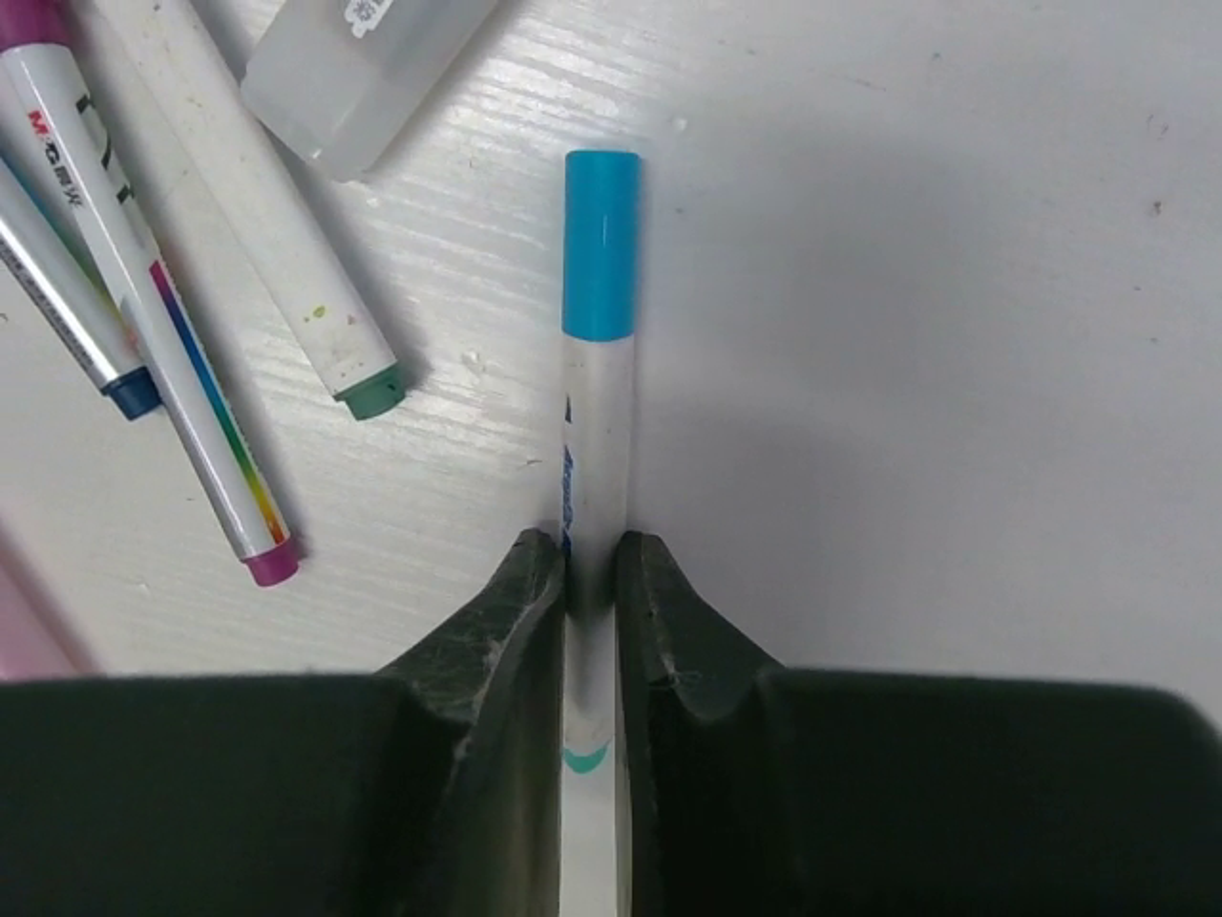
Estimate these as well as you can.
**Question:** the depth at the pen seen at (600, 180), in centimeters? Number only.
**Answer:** 11.8

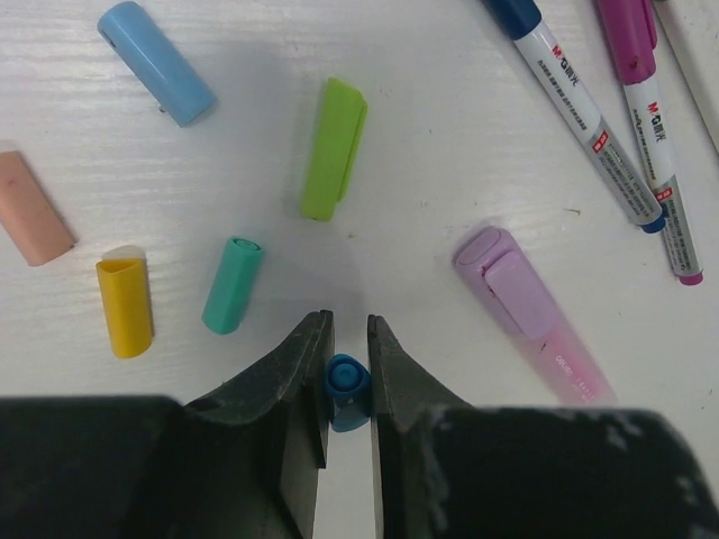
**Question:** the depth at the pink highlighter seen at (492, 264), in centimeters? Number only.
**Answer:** 15.4

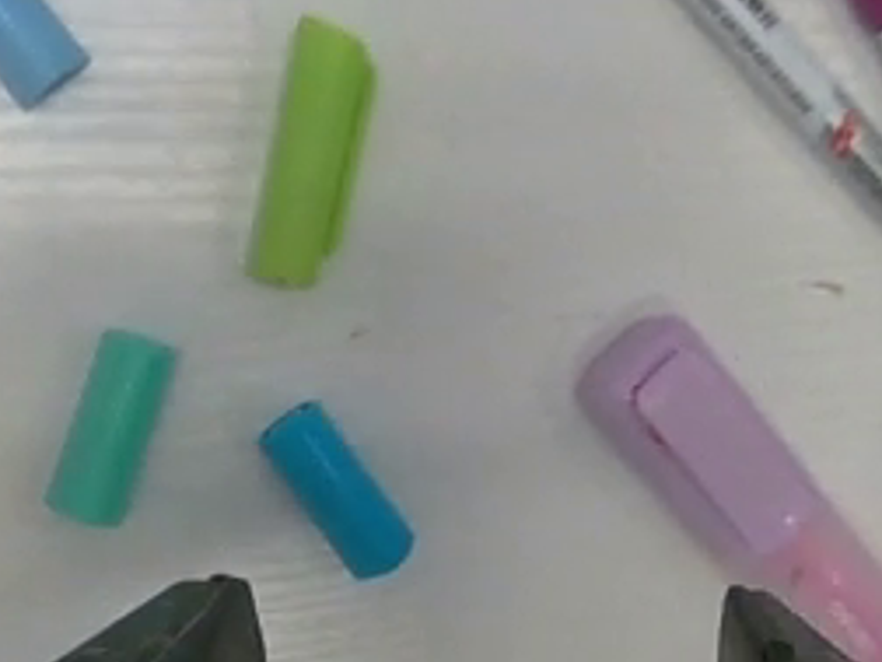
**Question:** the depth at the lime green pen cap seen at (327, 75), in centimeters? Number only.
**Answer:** 21.5

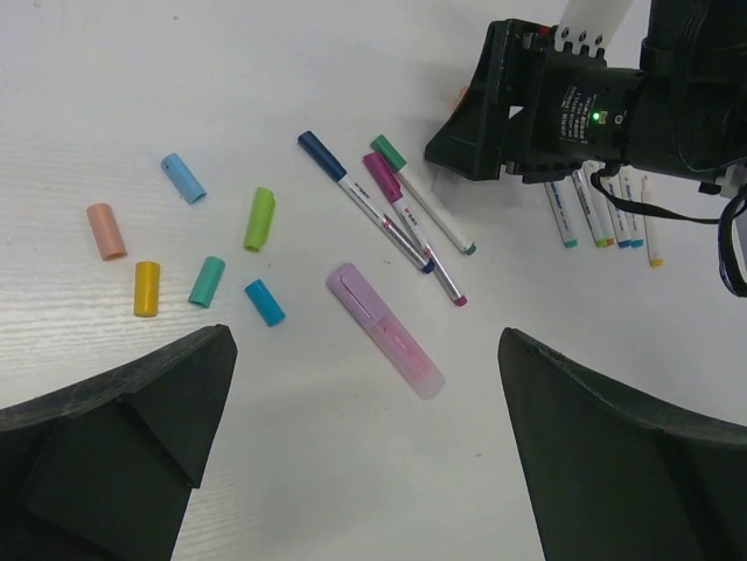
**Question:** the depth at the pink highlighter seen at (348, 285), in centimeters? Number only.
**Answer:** 31.3

